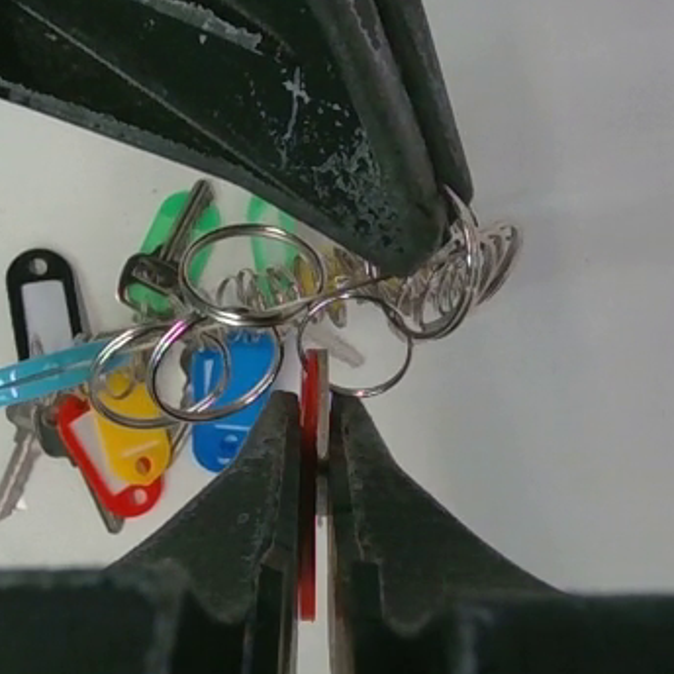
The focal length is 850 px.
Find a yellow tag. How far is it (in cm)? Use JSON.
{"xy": [136, 447], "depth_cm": 29.3}
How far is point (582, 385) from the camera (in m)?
0.347
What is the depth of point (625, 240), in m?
0.353
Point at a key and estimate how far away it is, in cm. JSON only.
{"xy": [26, 443], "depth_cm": 28.6}
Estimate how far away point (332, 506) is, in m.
0.095
